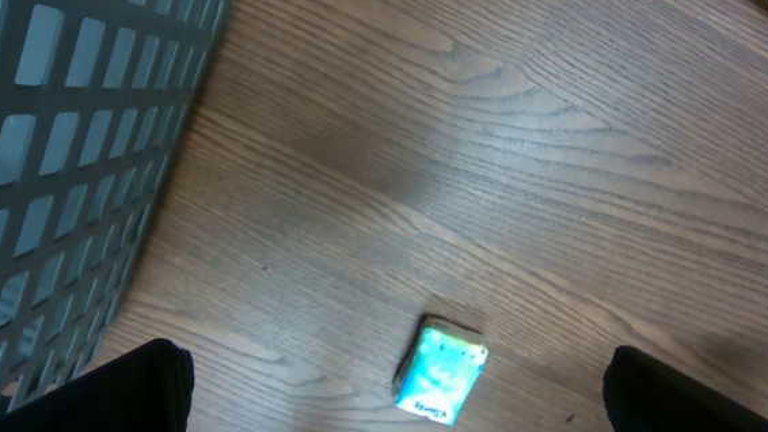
From the image, the width of the small teal packet at (441, 370) is estimated at 5 cm.
